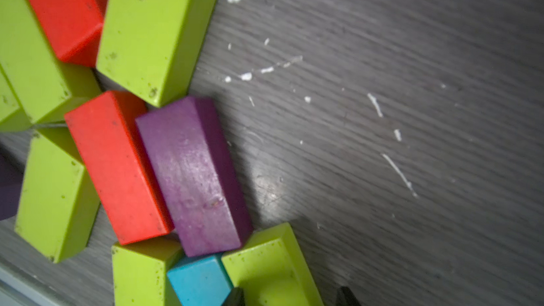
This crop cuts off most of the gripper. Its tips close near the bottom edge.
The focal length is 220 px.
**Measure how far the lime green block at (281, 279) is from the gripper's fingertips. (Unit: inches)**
0.5 in

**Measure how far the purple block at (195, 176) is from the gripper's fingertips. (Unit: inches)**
2.5 in

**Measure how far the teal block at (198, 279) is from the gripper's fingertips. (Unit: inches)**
1.8 in

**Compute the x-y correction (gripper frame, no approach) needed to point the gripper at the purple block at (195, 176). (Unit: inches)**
left: 1.6 in and up: 1.8 in

